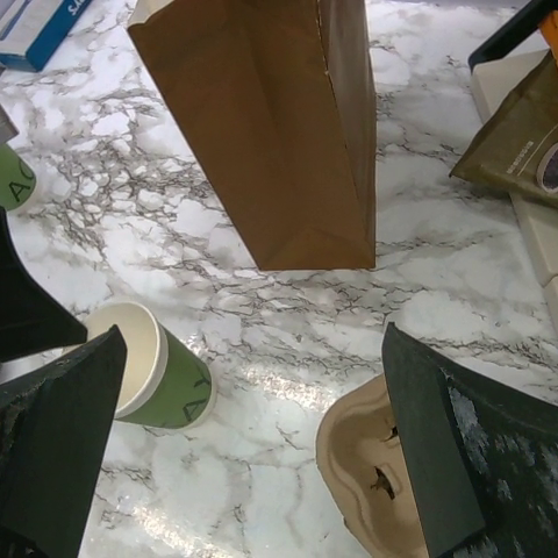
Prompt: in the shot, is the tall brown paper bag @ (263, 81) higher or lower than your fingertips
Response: higher

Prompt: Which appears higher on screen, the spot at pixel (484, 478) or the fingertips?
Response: the fingertips

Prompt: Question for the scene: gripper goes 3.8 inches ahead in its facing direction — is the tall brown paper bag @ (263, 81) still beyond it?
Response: yes

